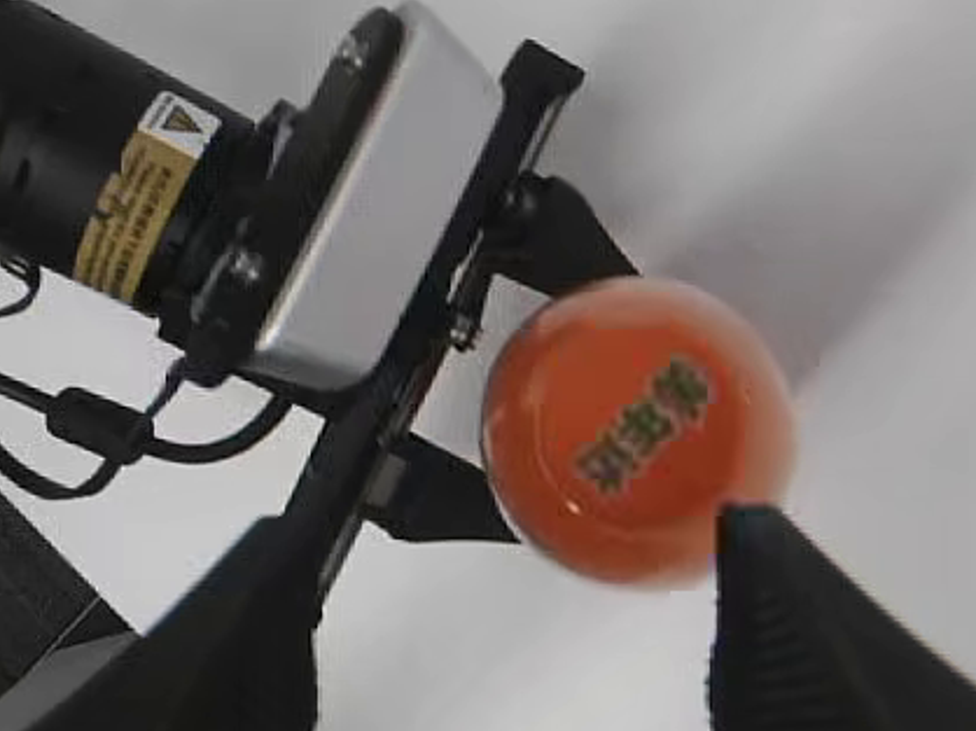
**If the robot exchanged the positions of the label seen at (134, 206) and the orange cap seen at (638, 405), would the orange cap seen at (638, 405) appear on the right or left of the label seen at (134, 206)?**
left

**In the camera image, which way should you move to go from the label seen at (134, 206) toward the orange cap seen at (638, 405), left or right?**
right

